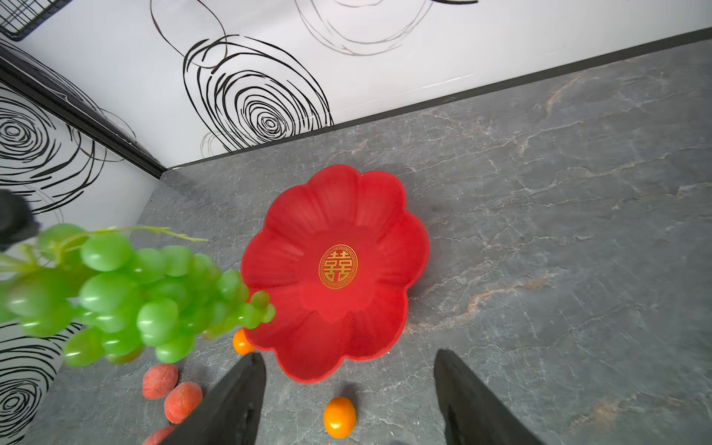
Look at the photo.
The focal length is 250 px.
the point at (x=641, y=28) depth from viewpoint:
31.7 centimeters
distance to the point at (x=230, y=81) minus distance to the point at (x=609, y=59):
15.7 centimeters
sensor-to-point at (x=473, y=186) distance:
32.1 centimeters
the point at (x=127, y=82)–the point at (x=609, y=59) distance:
85.0 centimeters
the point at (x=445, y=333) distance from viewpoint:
26.3 centimeters
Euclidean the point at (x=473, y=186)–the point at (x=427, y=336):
18.3 centimeters
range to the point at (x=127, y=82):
53.4 centimeters
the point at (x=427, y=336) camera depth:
26.8 centimeters
